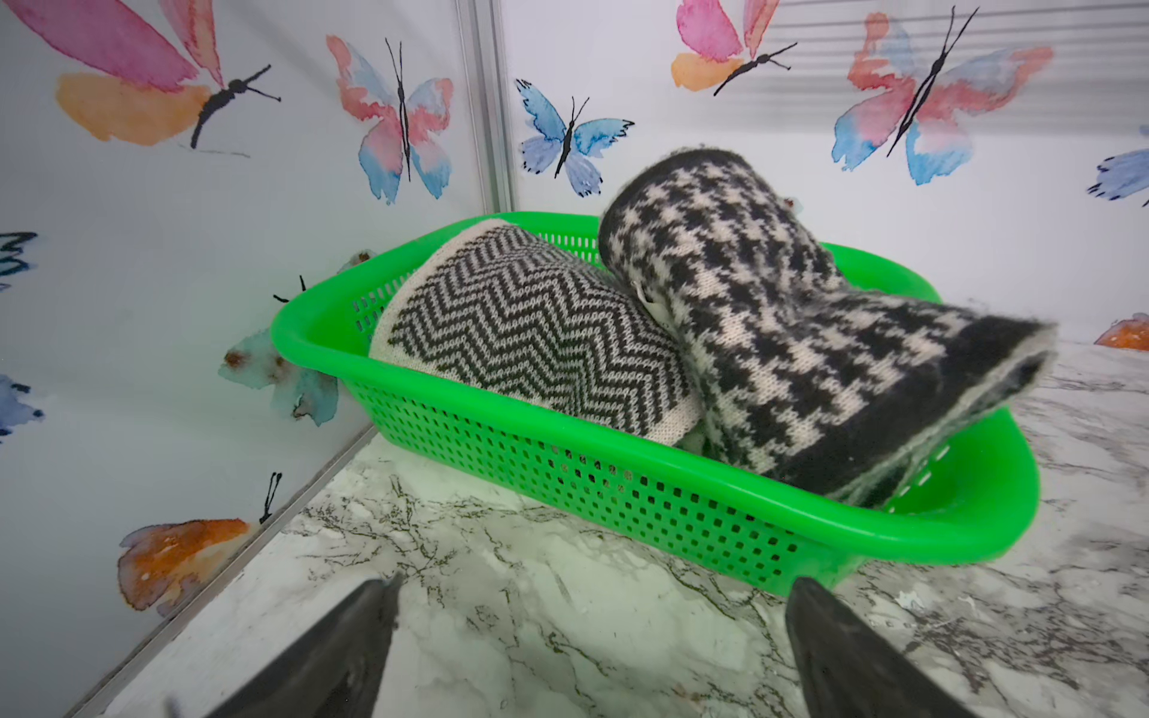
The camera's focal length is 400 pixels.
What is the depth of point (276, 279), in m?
0.307
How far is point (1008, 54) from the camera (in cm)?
32.1
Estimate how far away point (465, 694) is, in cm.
17.2
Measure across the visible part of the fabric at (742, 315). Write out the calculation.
True span ≈ 19.7 cm
Edges: (599, 237), (955, 432)
Apparent span = sqrt((955 - 599)^2 + (432 - 237)^2) = 406 px
